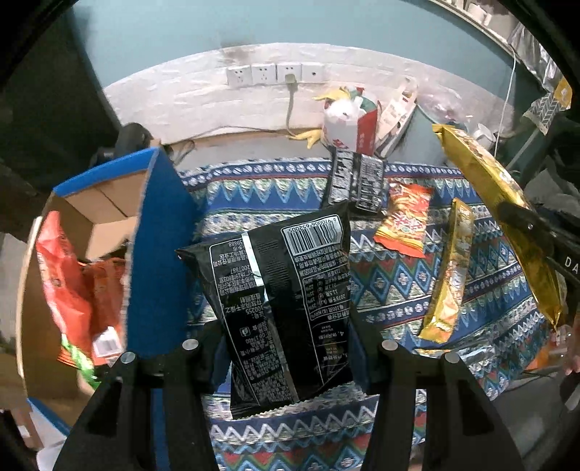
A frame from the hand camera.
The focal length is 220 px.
How far away from the viewer does the patterned table at (253, 196) sit?
(A) 14.7 centimetres
(B) 27.8 centimetres
(C) 7.8 centimetres
B
From the camera's point of view, how much farther is the orange-red snack bag at (406, 221) than the black snack bag at (283, 300)?
(A) 15.7 centimetres
(B) 7.4 centimetres
A
Determine whether the point at (227, 319) is positioned at a distance of less than 5 centimetres from the camera.
(A) Yes
(B) No
B
Estimate the distance from the camera to the point at (362, 276).
(A) 17.0 centimetres
(B) 25.8 centimetres
B
